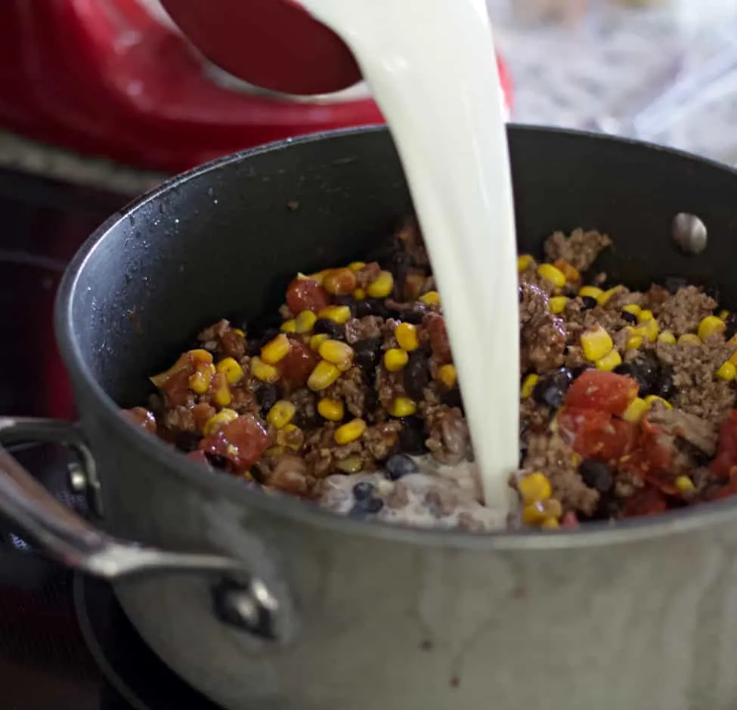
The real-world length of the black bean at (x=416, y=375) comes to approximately 1.3 centimeters.
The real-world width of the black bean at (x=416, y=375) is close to 0.7 centimeters.
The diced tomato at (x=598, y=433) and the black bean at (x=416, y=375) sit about 5.6 centimeters from each other.
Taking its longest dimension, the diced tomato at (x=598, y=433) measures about 2.0 centimeters.
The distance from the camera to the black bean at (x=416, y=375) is 41.1 centimeters.
